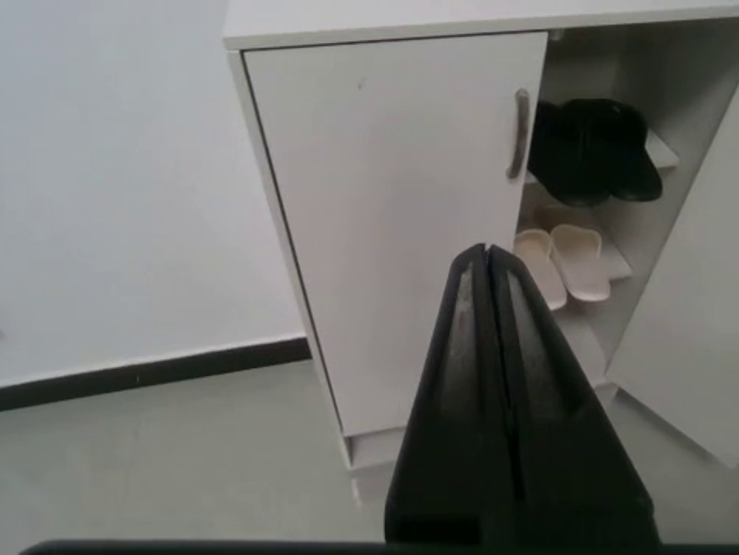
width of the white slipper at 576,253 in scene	0.078 m
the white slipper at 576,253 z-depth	0.915 m
